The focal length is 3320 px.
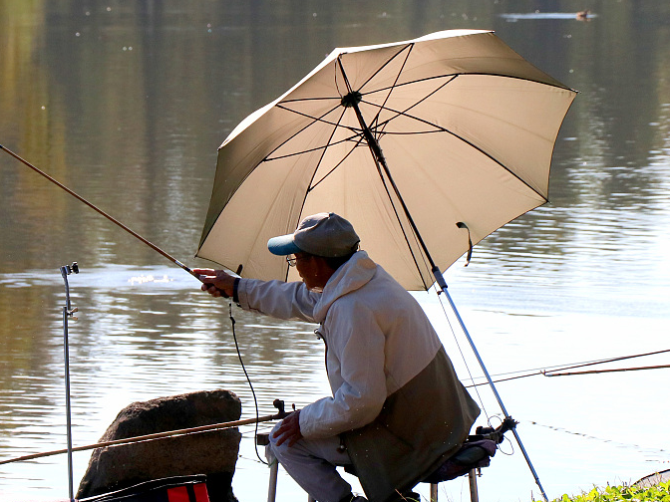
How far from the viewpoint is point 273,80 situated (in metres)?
43.1

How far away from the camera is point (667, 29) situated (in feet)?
179

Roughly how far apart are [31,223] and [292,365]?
8.14 meters

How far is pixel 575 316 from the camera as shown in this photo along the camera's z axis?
20.9 metres

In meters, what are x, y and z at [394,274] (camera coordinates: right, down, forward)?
(0.23, 0.09, 13.00)

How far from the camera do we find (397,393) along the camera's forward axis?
35.0ft

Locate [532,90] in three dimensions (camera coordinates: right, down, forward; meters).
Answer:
(0.76, -0.62, 12.83)

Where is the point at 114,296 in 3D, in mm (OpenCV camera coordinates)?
(-1494, 307, 22408)

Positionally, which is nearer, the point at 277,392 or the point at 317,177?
the point at 317,177

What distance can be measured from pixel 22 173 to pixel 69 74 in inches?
546

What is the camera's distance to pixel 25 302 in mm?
22065

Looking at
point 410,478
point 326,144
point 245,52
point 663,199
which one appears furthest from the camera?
point 245,52

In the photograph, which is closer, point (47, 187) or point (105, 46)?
point (47, 187)

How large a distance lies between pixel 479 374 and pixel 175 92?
76.4ft

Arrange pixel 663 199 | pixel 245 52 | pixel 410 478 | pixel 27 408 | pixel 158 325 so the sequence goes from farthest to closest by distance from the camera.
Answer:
pixel 245 52 > pixel 663 199 > pixel 158 325 > pixel 27 408 > pixel 410 478

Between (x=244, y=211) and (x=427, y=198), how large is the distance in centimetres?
76

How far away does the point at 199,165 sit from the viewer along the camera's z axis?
3177 centimetres

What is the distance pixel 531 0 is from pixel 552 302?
44555 mm

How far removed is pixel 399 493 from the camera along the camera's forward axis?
10860 millimetres

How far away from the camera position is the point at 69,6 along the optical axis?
62.7 metres

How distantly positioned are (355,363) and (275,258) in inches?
91.7

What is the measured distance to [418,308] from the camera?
419 inches

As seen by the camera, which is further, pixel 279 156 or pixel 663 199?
pixel 663 199
